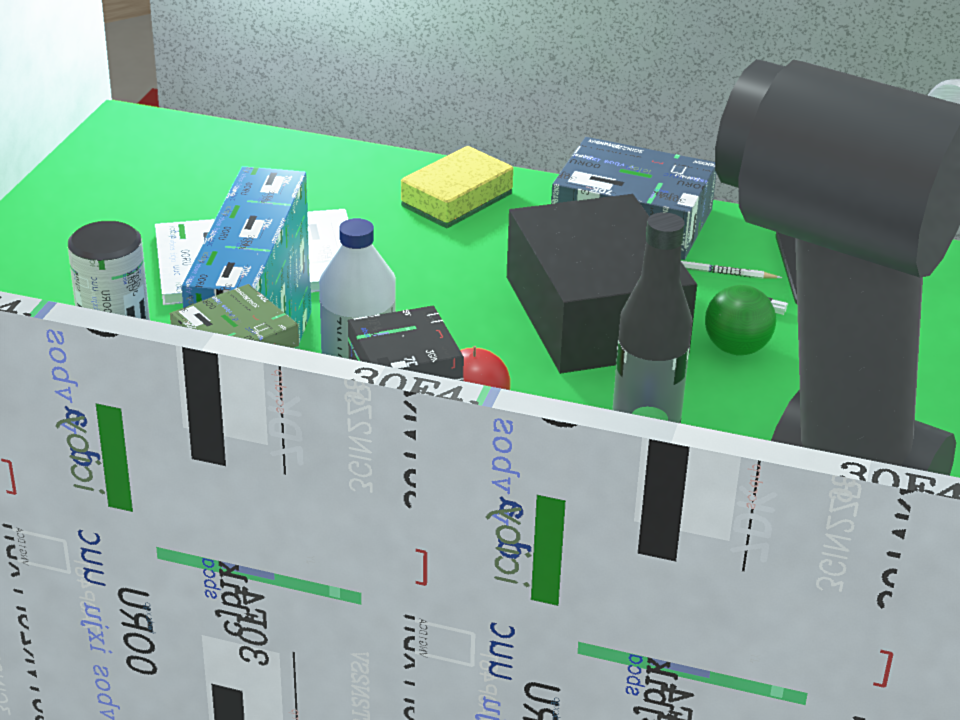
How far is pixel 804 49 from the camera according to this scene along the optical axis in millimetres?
1980

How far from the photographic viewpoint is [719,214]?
6.222ft

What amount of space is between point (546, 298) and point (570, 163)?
257 mm

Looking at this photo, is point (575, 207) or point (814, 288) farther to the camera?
point (575, 207)

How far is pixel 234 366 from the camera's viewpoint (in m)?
1.089

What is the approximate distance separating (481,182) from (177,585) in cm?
77.1

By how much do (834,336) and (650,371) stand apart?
0.355m

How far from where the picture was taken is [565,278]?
163.4 cm

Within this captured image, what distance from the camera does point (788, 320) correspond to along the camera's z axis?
173.2cm

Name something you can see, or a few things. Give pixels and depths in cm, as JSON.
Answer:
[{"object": "ball", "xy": [740, 320], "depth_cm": 163.7}, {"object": "can", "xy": [109, 268], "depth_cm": 157.7}]

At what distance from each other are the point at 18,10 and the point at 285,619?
2.990 feet

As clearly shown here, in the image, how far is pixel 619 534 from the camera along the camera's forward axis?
1074 mm

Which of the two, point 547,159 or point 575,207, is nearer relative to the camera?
point 575,207

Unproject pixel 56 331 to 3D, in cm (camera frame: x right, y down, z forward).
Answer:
(-26.7, -1.8, 111.5)

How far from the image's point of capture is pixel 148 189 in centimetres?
191.0

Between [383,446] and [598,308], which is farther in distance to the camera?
[598,308]

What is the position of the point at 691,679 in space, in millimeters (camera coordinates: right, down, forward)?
(134, 203, 1124)

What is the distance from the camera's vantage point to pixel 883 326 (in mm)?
1115
